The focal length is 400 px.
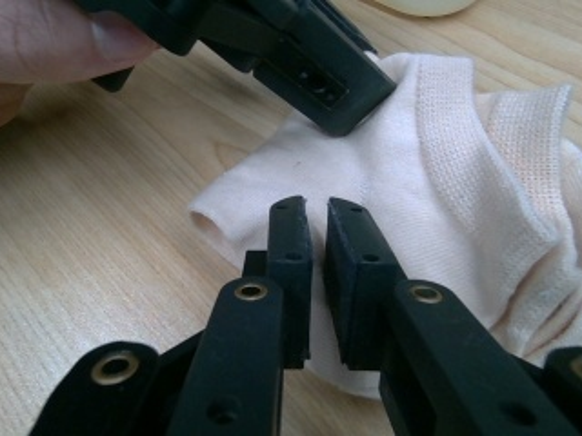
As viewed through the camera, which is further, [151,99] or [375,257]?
[151,99]

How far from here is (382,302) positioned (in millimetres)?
73

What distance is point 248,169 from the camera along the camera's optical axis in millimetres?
110

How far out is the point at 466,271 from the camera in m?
0.091

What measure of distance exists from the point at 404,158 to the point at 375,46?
0.268ft

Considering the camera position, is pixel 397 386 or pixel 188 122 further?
pixel 188 122

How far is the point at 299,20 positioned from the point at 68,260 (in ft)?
0.325

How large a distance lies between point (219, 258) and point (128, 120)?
0.072 m

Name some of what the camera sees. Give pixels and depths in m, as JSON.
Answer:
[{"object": "pale pink sock", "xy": [444, 171], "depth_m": 0.096}]

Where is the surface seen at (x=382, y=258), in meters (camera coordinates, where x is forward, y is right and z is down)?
(0.073, 0.017, 0.007)

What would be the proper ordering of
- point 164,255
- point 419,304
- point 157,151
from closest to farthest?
point 419,304 < point 164,255 < point 157,151

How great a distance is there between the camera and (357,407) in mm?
90

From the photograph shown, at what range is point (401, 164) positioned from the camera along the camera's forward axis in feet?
0.335

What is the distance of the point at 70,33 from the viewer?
95 mm

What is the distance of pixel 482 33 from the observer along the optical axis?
16.2cm

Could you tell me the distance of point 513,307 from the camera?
0.290ft

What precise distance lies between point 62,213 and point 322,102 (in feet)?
0.307

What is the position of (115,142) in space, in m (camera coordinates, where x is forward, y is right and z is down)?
(0.145, -0.065, -0.028)
